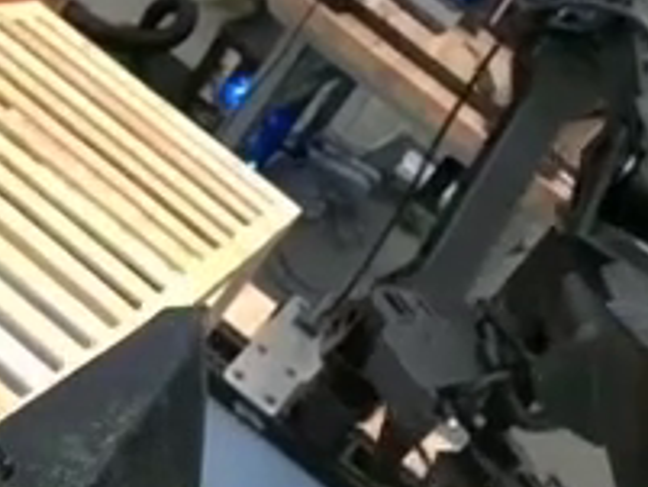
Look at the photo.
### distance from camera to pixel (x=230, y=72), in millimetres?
3367 millimetres.

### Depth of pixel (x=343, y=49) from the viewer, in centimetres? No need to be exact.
238 centimetres.

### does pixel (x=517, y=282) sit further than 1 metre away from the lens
Nope.

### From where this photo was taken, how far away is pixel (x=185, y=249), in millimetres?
638 millimetres.

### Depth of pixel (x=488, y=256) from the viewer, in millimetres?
784 millimetres.

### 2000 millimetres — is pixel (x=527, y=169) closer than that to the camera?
Yep.

